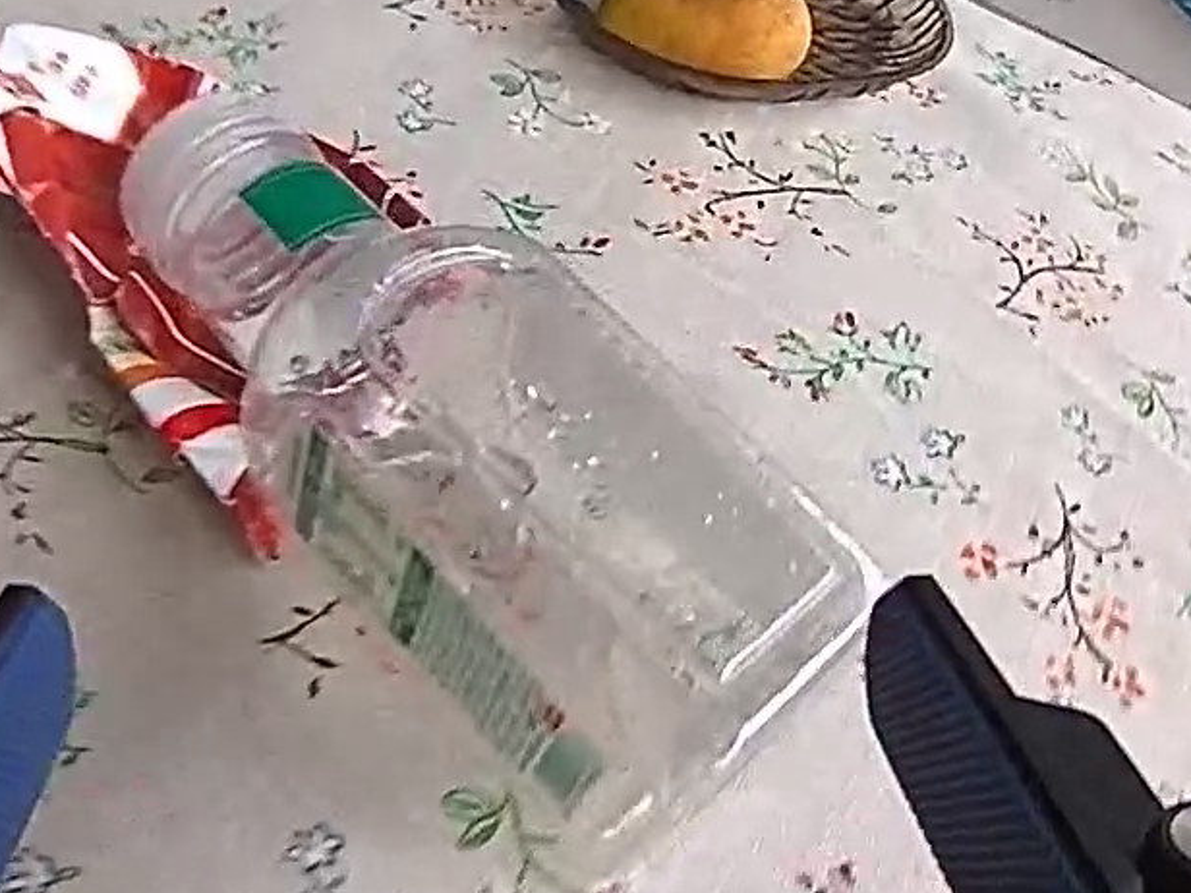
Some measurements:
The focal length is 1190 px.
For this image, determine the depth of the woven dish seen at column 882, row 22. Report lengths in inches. The depth is 15.4 in.
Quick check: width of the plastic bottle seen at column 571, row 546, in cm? Close to 6.5 cm.
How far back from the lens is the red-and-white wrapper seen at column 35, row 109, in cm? That's 23.4 cm.
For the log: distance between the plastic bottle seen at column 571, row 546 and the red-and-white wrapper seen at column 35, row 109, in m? Around 0.143 m.
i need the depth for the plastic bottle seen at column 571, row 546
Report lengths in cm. Approximately 17.2 cm.
